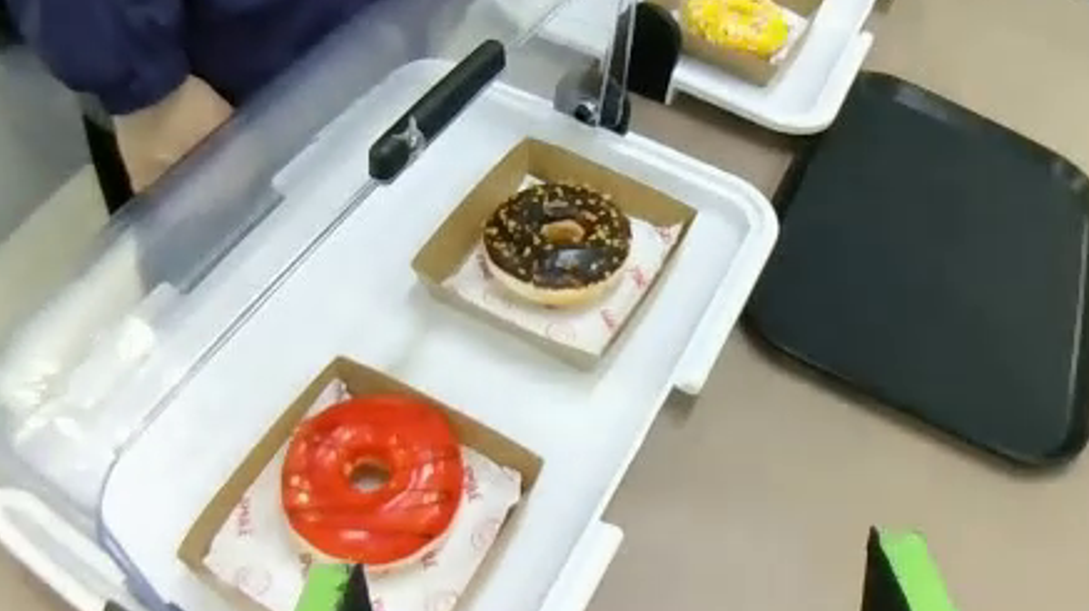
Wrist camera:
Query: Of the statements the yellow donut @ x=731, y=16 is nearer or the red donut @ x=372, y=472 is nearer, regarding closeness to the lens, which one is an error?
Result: the yellow donut is nearer
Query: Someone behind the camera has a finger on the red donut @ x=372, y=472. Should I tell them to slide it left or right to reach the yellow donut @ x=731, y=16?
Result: right
